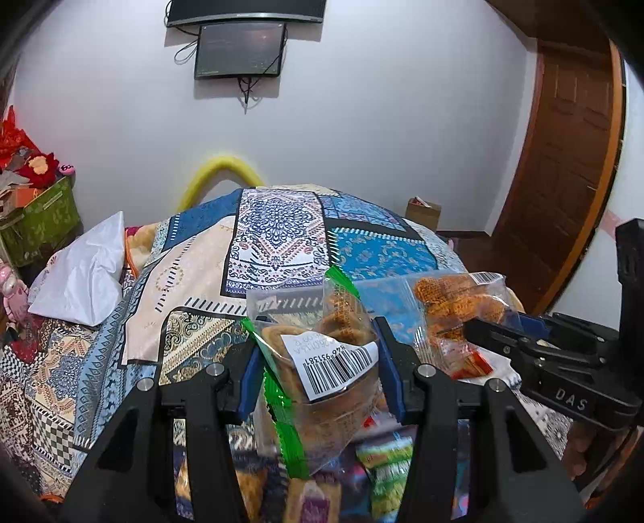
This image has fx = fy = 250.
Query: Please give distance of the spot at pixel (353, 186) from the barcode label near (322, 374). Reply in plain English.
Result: The distance of the spot at pixel (353, 186) from the barcode label near (322, 374) is about 1.394 m.
